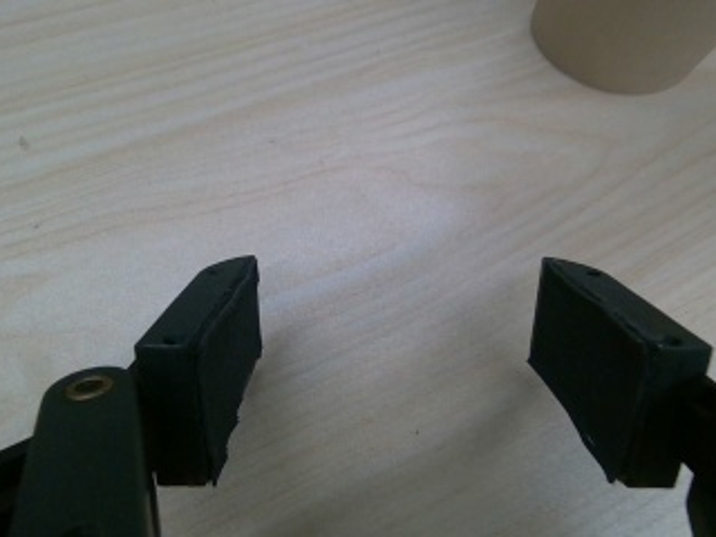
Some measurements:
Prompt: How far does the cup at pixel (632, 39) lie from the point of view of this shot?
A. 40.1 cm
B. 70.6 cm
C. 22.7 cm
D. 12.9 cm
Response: D.

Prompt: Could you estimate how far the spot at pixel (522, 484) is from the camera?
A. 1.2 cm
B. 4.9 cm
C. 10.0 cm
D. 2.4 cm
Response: C.

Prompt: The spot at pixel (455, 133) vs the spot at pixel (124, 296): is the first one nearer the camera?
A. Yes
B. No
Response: B.

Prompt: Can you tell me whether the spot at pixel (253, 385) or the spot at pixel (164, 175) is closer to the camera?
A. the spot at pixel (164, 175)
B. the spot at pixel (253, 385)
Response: B.

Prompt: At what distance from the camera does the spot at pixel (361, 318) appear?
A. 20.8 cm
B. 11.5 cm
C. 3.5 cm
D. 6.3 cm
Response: B.

